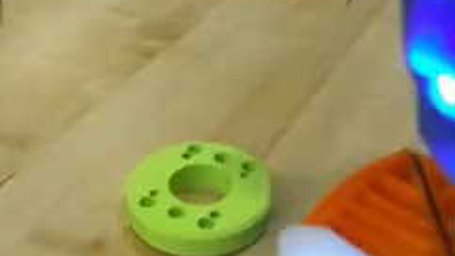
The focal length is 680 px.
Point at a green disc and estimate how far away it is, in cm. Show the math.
Position in the image: (200, 187)
Edge pixels: (125, 199), (269, 199)
Size in pixels = 269 - 125 = 144 px
Real size ≈ 8.5 cm
Distance = focal length · real size / size in pixels = 680 · 8.5 / 144 = 40.1 cm
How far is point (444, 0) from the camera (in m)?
0.097
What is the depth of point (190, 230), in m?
0.381
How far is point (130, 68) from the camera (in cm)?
55.5
